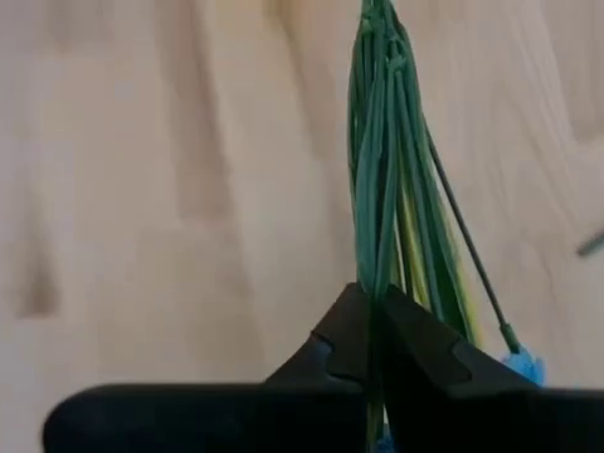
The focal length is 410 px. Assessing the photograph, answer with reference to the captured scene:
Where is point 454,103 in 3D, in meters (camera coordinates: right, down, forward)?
(0.082, -0.066, 0.211)

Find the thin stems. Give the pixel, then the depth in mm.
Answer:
(388, 164), 109 mm

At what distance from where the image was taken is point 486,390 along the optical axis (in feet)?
0.178

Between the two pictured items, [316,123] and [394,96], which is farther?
[316,123]

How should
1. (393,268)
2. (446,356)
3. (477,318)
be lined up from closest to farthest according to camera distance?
(446,356), (393,268), (477,318)

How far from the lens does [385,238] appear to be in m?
0.106

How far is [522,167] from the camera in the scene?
207 millimetres

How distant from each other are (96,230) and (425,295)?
16.9 centimetres

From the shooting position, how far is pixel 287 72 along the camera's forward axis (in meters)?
0.214

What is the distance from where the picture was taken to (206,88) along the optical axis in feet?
0.703

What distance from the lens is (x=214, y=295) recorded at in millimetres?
204

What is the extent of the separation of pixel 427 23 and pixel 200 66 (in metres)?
0.123

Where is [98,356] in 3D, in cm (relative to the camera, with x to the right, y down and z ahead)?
(-9.7, 6.3, 20.3)

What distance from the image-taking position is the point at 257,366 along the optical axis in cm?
20.1

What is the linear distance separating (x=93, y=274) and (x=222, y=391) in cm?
19.6

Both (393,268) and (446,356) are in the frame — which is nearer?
(446,356)

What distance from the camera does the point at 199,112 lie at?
213 millimetres

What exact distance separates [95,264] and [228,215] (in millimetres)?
69
